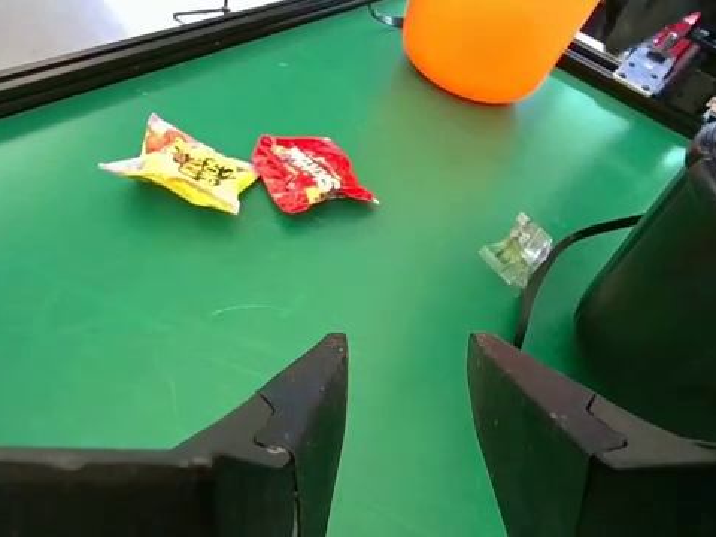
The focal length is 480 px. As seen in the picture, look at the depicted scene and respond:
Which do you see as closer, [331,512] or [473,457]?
[331,512]

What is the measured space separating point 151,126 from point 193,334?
0.144 m

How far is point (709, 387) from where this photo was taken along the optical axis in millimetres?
196

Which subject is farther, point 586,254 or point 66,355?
point 586,254

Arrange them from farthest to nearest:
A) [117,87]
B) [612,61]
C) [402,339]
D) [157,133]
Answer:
[612,61] → [117,87] → [157,133] → [402,339]

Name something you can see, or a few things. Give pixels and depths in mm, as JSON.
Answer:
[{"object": "yellow packet", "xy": [182, 167], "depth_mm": 268}]

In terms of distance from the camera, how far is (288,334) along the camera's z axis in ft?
0.813

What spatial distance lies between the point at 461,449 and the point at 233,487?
210 millimetres

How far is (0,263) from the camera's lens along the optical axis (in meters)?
0.229

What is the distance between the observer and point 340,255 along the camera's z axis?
29.3 cm

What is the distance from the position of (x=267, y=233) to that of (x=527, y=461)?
23.5cm

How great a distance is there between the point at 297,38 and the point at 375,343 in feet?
1.098

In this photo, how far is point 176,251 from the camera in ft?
0.861

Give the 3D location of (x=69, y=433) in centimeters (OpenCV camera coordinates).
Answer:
(-11.6, 6.6, 19.0)

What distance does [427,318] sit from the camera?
0.917 ft

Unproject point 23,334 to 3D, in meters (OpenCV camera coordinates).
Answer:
(-0.150, 0.030, 0.210)

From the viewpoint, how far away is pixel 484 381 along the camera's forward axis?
91 mm

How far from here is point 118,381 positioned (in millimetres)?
209
